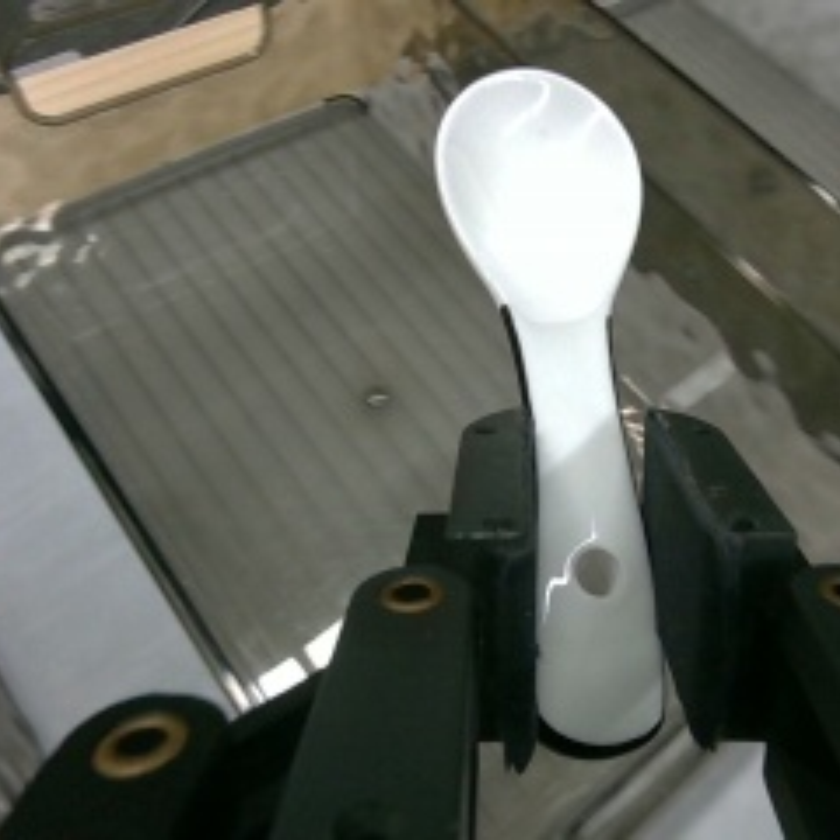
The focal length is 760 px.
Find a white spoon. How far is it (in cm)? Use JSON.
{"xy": [537, 162], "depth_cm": 11.3}
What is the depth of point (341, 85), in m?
0.298
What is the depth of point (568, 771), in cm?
19.9
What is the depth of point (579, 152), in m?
0.115
